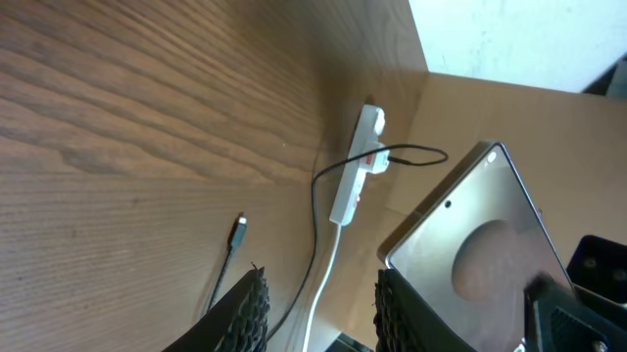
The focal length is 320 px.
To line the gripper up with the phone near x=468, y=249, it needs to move 0.07 metres to the right.
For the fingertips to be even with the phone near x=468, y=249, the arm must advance 0.05 metres.
